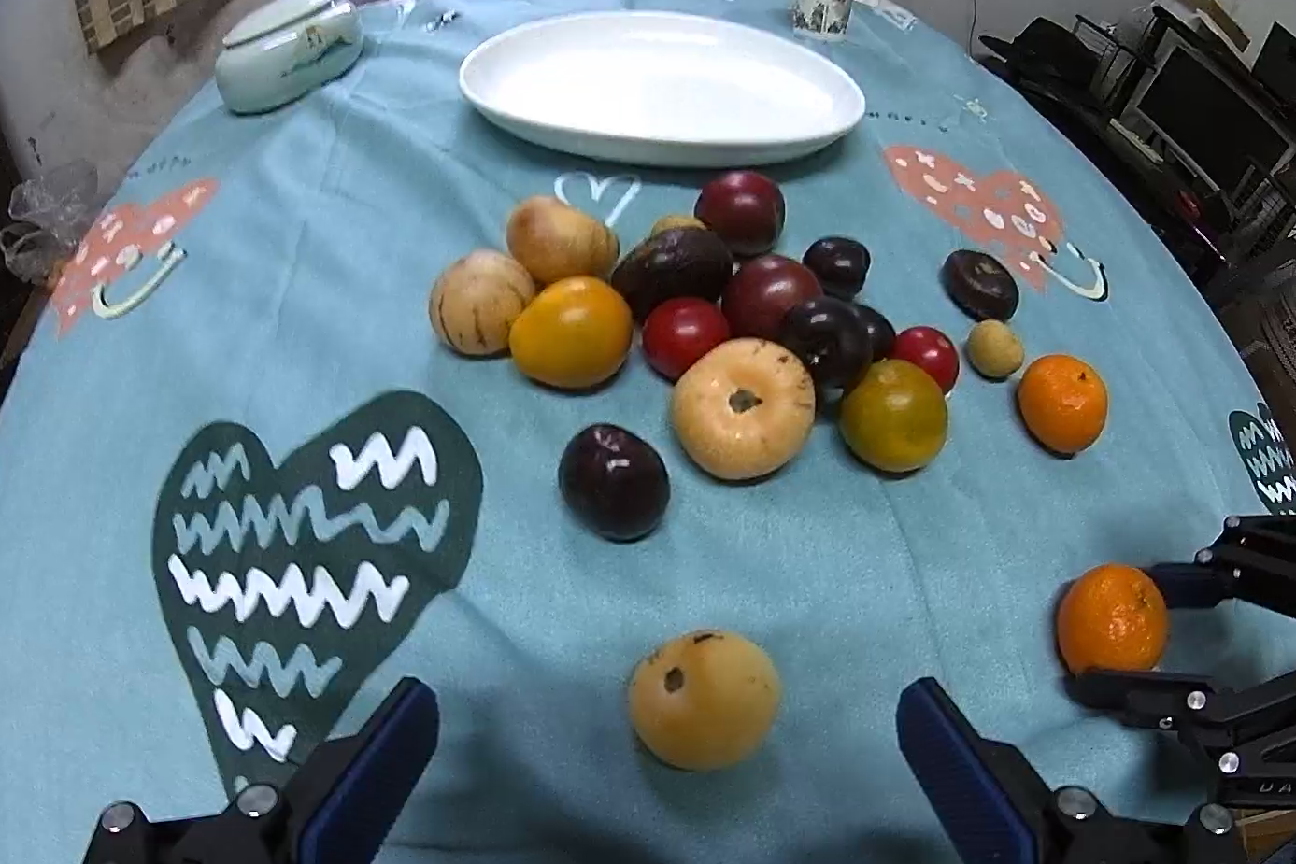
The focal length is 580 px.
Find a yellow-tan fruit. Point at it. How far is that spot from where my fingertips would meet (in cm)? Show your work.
Where the fingertips would meet: at (664, 668), depth ≈ 13.1 cm
Yellow-tan fruit: at (703, 701), depth ≈ 13.5 cm
Forward = object depth - fingertip depth = 13.5 - 13.1 = 0.4 cm
Right of the fingertips ≈ 0.9 cm
Down from the fingertips ≈ 1.0 cm
Distance = √(forward² + right² + down²) = √(0.4² + 0.9² + 1.0²) = 1.4 cm
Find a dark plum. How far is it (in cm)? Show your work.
Location: (614, 480)
Edge pixels: (565, 449), (662, 517)
Size in the image = √((662 - 565)² + (517 - 449)²) = 118 px
Real size ≈ 3.5 cm
Depth = focal length · real size / size in the image = 580 · 3.5 / 118 = 17.2 cm
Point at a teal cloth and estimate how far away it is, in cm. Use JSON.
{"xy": [759, 561], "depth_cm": 17.9}
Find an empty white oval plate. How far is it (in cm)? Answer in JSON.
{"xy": [660, 85], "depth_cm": 30.7}
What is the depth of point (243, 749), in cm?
13.4
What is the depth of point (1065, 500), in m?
0.20
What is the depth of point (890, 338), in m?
0.20
